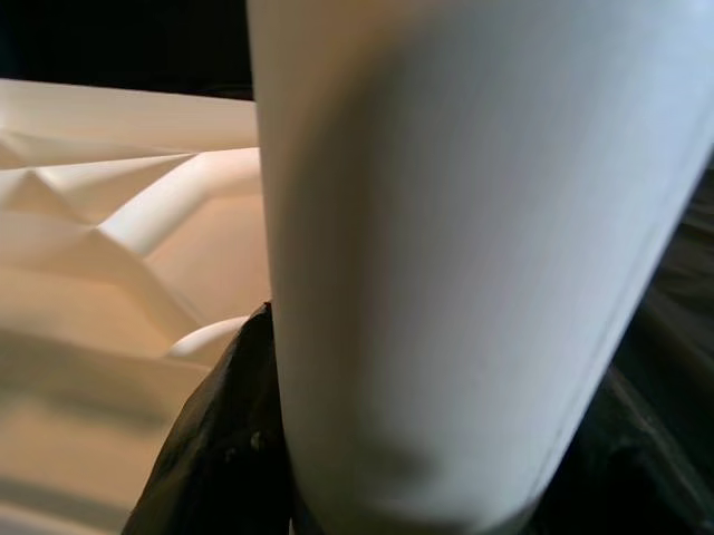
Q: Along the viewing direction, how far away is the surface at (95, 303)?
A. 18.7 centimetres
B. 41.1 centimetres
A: A. 18.7 centimetres
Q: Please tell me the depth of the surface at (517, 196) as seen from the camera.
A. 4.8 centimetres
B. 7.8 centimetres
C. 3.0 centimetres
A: A. 4.8 centimetres
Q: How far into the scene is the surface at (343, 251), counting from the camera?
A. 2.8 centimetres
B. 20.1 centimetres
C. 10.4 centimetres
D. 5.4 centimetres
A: D. 5.4 centimetres
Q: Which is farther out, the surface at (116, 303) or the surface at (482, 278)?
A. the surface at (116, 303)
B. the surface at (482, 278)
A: A. the surface at (116, 303)
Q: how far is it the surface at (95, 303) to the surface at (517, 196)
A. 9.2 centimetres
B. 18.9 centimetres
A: B. 18.9 centimetres
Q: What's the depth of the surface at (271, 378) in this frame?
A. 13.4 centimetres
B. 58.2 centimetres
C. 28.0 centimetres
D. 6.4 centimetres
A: D. 6.4 centimetres
